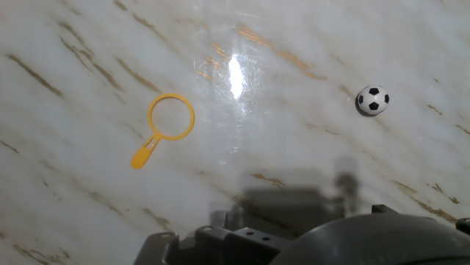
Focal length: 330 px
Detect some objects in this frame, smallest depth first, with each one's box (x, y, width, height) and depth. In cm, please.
1. small soccer ball: [357, 85, 32, 30], 39.5 cm
2. yellow magnifying glass: [131, 93, 64, 76], 42.9 cm

